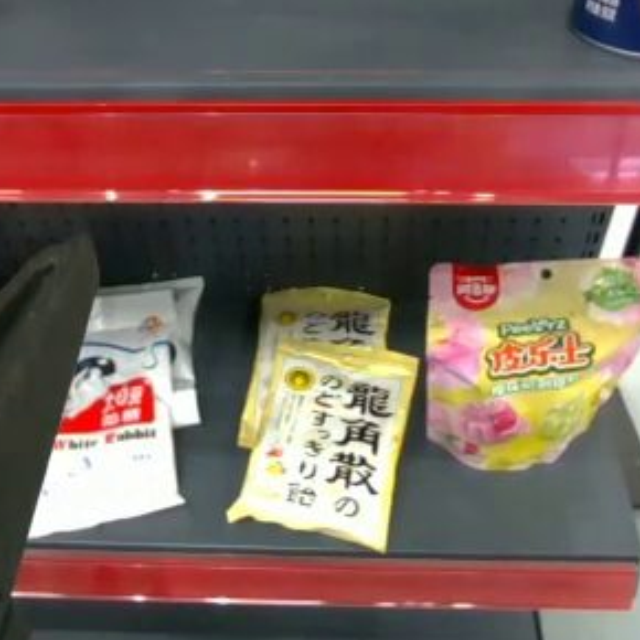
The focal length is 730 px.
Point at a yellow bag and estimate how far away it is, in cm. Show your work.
Pixel: (321, 480)
Endpoints: (265, 427), (399, 453)
Apparent size = sqrt((399 - 265)**2 + (453 - 427)**2) = 136 px
Physical size ~ 12.2 cm
Depth = focal length * physical size / apparent size = 730 * 12.2 / 136 = 65.5 cm
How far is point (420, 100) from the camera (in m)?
0.29
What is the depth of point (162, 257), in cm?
79.7
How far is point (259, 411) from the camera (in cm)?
68.3
